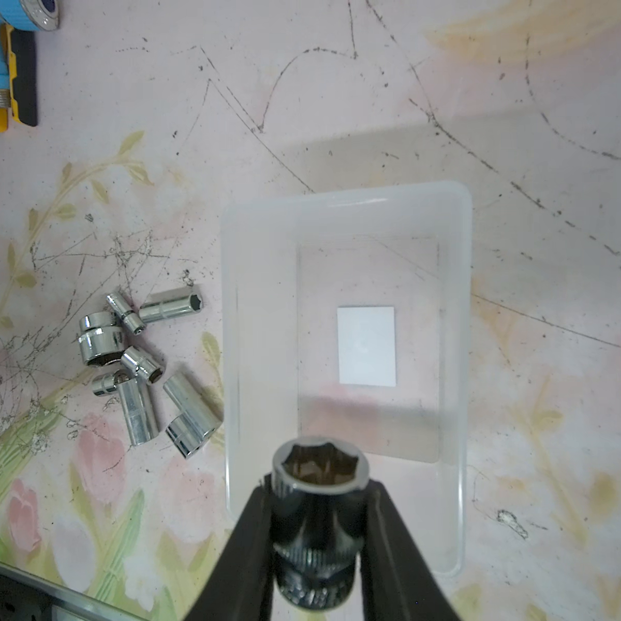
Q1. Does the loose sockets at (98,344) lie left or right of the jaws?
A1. left

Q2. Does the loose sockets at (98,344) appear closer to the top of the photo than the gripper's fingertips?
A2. yes

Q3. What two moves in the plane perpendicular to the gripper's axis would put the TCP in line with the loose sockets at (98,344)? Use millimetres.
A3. left by 162 / down by 53

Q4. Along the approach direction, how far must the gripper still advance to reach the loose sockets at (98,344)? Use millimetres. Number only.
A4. 154

